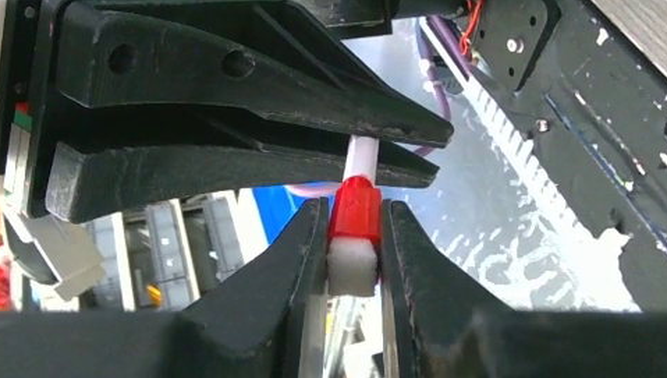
From where the picture was taken, point column 201, row 18 is about 7 inches away.
Weighing point column 185, row 292 against point column 48, row 106 for camera distance, the nearer is point column 48, row 106.
Of point column 57, row 260 and point column 32, row 59, the one farther from the camera is point column 57, row 260.
Point column 3, row 35 has a depth from the camera of 6 inches.
Point column 359, row 67 is at a depth of 8 inches.
